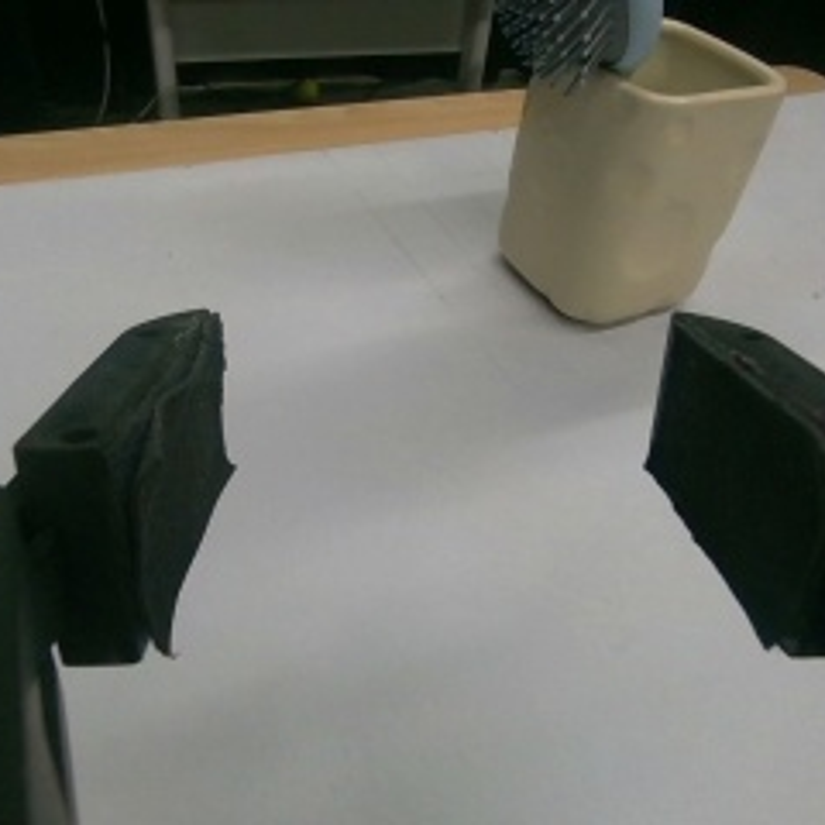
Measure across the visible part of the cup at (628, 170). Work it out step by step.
Actual size ~ 9.7 cm
Edges: (524, 123), (730, 217)
Size in the image = sqrt((730 - 524)**2 + (217 - 123)**2) = 226 px
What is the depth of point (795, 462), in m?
0.082
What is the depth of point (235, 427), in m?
0.278
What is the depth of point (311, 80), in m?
2.048
